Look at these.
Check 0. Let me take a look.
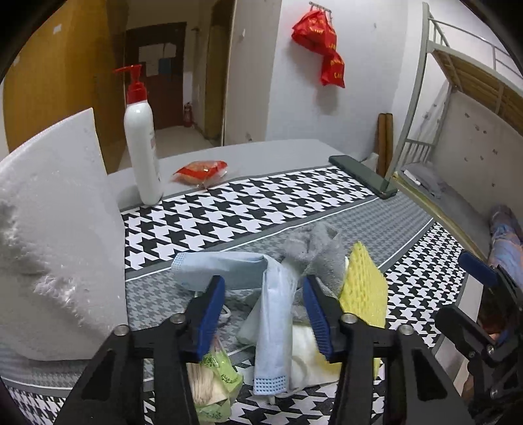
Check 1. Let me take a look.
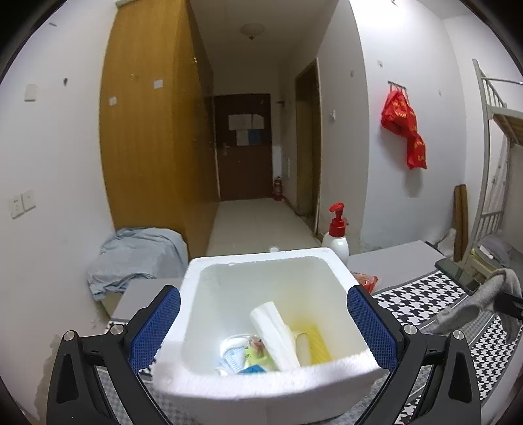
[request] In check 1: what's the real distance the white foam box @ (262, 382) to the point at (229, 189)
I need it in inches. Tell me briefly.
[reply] approx 151.2 in
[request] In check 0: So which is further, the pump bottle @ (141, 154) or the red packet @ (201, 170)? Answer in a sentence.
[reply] The red packet lies farther out.
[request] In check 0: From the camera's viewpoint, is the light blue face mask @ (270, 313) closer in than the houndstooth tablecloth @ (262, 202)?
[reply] yes
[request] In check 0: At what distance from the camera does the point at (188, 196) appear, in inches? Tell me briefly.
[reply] About 11.1 in from the camera.
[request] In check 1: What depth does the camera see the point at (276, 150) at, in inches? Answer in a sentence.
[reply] I'd say 142.4 in.
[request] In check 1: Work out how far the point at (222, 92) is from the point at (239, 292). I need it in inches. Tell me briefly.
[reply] Looks like 152.6 in.
